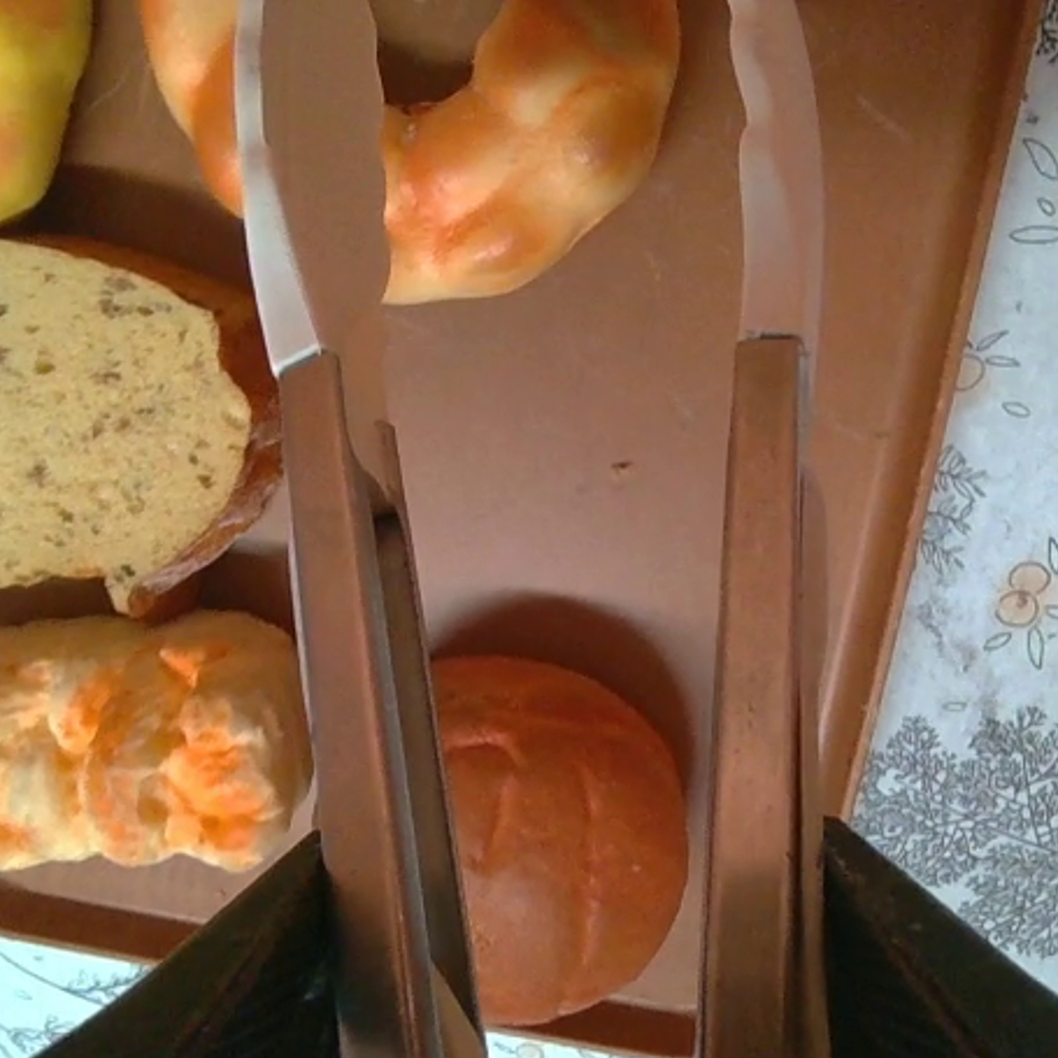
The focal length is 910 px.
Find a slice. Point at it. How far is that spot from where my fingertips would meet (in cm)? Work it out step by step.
Where the fingertips would meet: pixel (575, 865), depth: about 9.6 cm
Slice: pixel (45, 408), depth: about 20.1 cm
Ahead = object depth - fingertip depth = 20.1 - 9.6 = 10.5 cm
Right of the fingertips: about -11.7 cm
Down from the fingertips: about -6.7 cm
Straight-line distance = sqrt(ahead^2 + right^2 + down^2) = sqrt(10.5^2 + (-11.7)^2 + (-6.7)^2) = 17.1 cm
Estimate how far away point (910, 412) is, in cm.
19.8
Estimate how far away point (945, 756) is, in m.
0.228
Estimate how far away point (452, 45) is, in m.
0.186
